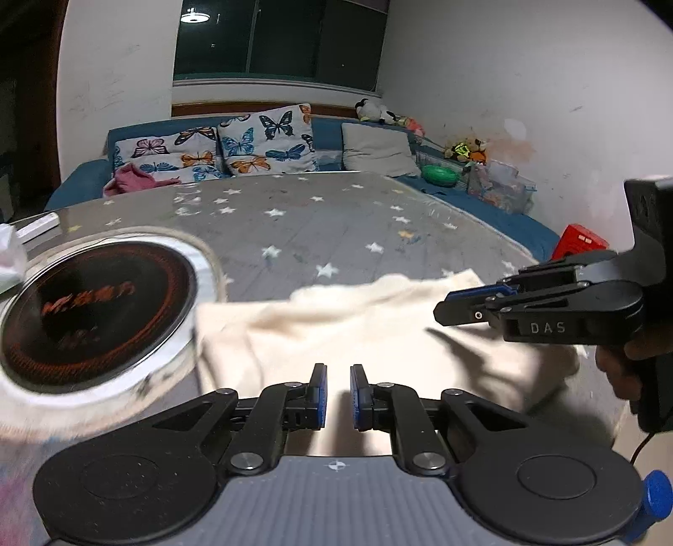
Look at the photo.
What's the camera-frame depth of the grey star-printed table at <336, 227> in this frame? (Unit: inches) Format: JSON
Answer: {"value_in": 16.6}
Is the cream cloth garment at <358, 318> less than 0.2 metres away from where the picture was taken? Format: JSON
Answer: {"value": false}
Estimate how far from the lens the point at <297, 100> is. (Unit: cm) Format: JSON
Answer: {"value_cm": 224.1}
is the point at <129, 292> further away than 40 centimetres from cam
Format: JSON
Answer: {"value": false}
